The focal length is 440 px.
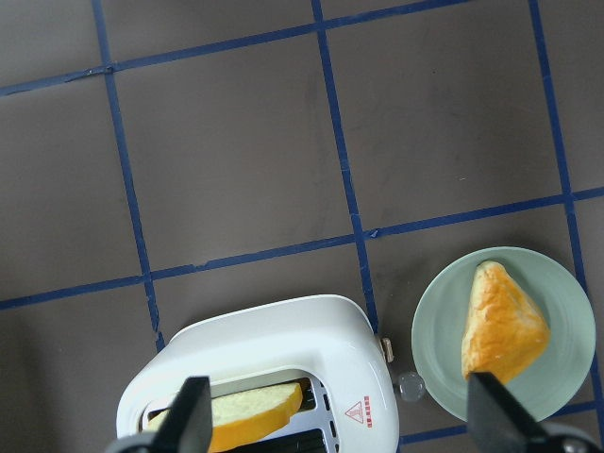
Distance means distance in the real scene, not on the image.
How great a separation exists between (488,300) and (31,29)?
0.58 metres

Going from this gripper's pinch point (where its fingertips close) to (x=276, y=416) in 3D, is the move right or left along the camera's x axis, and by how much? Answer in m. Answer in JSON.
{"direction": "left", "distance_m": 0.031}

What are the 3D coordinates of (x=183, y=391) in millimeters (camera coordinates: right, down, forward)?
(-38, 51, 132)

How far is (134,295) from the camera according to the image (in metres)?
0.49

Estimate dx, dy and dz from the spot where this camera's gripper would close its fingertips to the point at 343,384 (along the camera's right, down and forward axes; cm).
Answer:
(1.6, 6.3, 17.3)

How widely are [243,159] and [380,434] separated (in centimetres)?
30.7

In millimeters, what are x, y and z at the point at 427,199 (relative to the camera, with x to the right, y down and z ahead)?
(135, -27, 488)

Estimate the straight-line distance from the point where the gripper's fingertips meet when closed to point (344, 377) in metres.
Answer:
0.18

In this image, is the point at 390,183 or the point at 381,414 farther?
the point at 390,183

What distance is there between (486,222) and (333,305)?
19.9cm

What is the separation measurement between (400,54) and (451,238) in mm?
212

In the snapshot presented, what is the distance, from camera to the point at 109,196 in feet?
1.61

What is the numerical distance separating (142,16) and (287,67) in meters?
0.17

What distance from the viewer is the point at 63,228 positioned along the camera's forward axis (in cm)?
49.4

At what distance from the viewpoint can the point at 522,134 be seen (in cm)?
48.4

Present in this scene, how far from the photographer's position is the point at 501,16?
479mm

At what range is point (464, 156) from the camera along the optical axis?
48.5cm

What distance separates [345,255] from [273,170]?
126 mm

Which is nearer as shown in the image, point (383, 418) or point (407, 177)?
point (383, 418)

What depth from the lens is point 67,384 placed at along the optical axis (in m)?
0.50

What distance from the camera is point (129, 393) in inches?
13.37

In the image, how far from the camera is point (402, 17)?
1.575ft

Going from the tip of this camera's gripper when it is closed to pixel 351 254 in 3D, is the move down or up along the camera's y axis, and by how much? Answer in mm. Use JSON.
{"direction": "up", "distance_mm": 26}

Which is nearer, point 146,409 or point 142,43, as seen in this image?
point 146,409

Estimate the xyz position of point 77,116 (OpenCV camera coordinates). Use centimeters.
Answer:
(-25.8, -12.0, 48.8)
